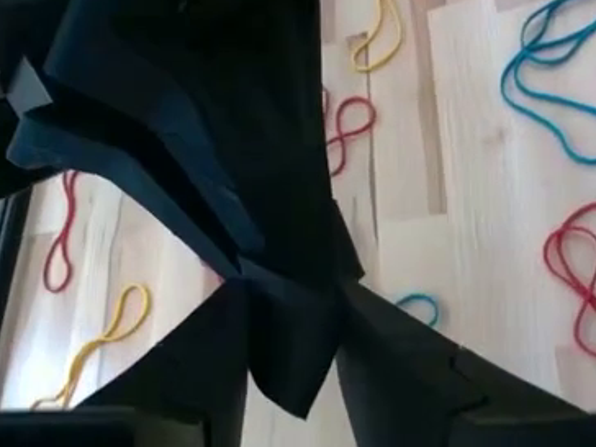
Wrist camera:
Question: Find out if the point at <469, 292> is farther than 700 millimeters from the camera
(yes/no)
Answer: No

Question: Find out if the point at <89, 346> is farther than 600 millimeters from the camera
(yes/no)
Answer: No

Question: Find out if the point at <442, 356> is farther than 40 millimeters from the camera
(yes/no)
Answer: Yes

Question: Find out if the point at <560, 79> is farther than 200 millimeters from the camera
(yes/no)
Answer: Yes

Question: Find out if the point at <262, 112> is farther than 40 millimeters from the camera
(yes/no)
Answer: Yes

